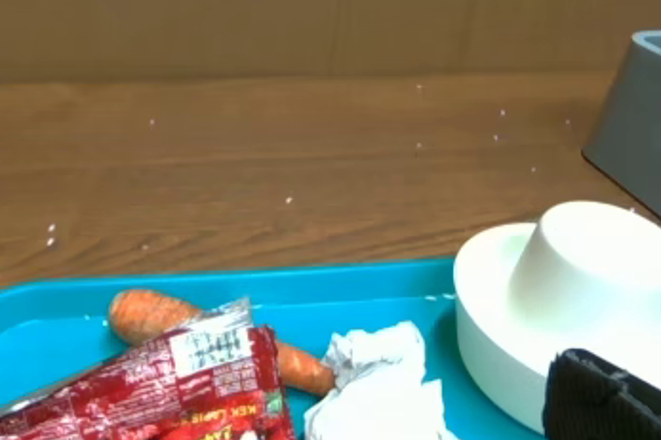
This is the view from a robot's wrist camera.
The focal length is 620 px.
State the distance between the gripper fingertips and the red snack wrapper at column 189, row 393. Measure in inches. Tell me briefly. Approximately 7.3 inches.
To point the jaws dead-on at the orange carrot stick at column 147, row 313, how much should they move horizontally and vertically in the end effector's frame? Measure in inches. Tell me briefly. Move 2.0 inches left and 5.2 inches down.
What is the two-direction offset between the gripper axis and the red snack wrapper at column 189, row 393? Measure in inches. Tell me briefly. You'd move 1.1 inches left and 5.4 inches down.
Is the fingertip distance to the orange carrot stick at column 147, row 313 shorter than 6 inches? no
